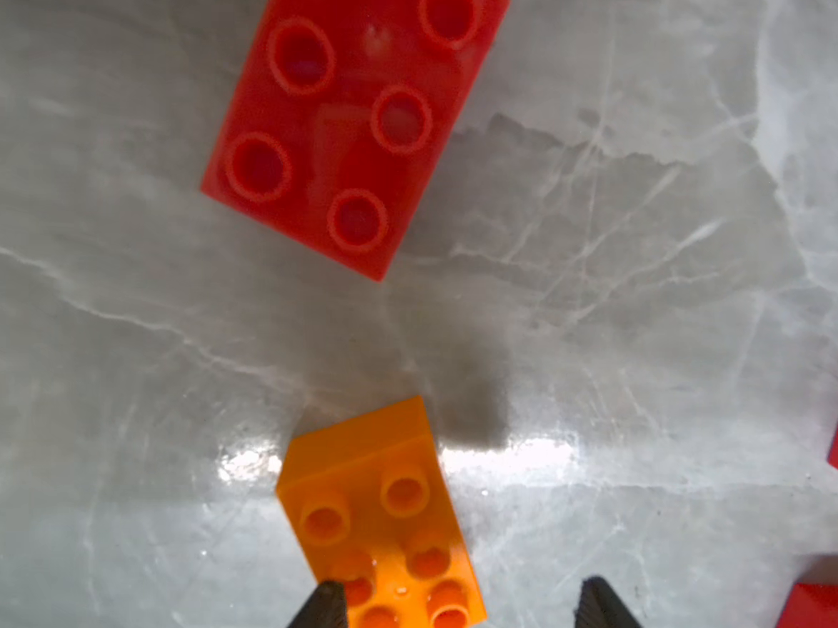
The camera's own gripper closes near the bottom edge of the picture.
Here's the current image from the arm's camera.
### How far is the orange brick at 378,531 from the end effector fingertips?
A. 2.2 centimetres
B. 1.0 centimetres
A

